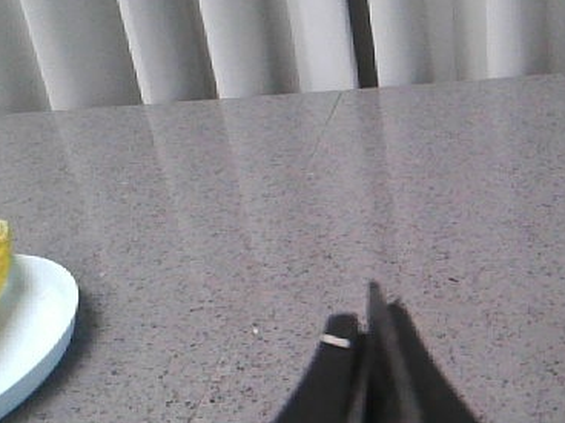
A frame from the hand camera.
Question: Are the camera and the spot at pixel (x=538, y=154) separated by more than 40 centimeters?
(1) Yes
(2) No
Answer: 1

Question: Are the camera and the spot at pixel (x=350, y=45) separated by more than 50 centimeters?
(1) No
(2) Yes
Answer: 2

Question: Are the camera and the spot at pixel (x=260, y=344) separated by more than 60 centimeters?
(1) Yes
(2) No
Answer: 2

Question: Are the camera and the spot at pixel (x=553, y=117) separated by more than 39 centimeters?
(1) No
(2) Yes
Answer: 2

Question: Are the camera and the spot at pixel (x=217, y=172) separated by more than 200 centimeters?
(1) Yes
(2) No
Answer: 2

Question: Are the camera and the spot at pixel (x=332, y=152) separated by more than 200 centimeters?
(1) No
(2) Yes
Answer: 1

